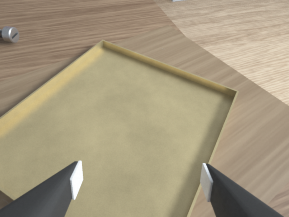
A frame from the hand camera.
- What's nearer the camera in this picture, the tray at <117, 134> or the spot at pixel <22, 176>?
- the spot at pixel <22, 176>
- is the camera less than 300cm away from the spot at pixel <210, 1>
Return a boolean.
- true
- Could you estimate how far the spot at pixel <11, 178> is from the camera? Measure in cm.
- 19.2cm
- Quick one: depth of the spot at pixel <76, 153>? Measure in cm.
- 21.1cm
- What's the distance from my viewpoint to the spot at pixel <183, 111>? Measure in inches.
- 10.0in
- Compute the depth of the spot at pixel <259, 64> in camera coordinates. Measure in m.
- 1.383m
